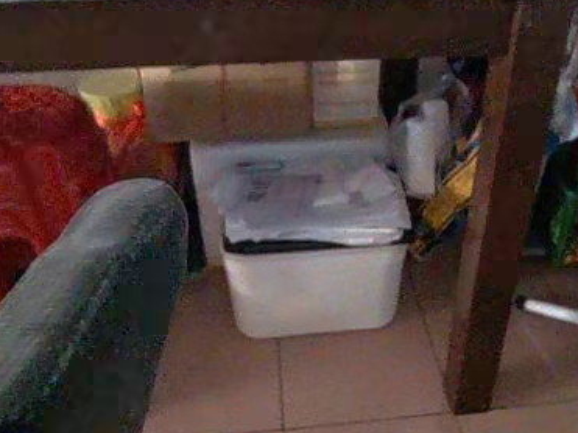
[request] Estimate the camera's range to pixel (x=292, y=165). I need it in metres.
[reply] 1.111 m
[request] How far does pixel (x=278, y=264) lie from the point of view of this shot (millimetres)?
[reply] 1004 mm
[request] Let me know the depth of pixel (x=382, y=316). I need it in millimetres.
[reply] 1098 mm
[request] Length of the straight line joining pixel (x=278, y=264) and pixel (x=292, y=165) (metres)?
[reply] 0.195 m
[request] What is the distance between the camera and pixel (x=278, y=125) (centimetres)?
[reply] 116.4 cm
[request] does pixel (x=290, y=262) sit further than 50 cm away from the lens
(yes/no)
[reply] Yes
